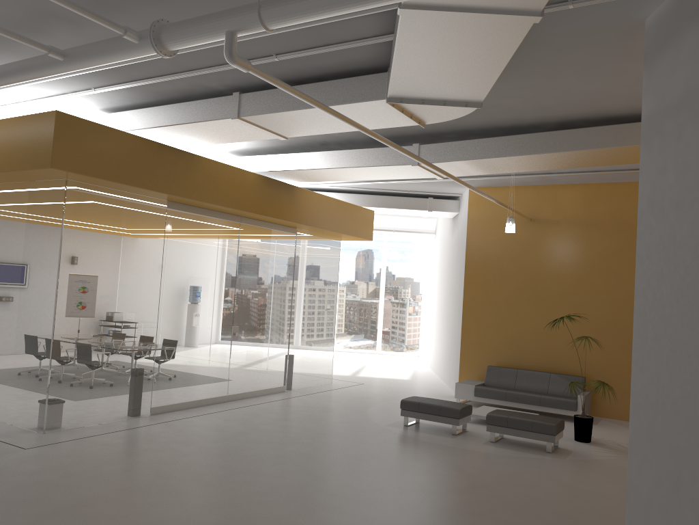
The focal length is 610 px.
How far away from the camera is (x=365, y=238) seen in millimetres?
13726

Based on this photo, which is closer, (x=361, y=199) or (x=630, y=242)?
(x=630, y=242)

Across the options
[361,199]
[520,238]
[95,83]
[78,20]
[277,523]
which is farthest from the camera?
[361,199]

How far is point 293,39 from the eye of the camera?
5.99m

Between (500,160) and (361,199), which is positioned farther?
(361,199)

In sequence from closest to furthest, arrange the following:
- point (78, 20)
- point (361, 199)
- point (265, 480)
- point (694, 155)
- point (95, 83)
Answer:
point (694, 155), point (78, 20), point (265, 480), point (95, 83), point (361, 199)

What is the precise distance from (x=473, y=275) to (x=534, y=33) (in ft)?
25.9

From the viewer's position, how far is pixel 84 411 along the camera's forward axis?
8.21 metres

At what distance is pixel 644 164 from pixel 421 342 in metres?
16.0

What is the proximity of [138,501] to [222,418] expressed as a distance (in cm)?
371

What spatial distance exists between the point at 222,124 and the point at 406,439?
5052 millimetres

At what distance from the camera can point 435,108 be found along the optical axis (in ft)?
21.7

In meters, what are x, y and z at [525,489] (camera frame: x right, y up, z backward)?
(1.94, -2.51, -6.68)

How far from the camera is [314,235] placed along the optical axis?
12.8 meters

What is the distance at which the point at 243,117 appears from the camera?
7.47m

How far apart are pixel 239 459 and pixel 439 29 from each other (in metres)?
5.19

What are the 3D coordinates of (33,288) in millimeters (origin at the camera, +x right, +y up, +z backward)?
(-4209, -341, -8054)

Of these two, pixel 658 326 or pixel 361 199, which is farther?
pixel 361 199

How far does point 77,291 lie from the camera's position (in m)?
8.07

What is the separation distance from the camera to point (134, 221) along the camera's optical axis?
29.0ft

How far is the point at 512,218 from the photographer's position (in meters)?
10.5

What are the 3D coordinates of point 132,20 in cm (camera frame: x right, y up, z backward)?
(-208, 231, -580)

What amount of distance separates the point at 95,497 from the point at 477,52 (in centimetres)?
524
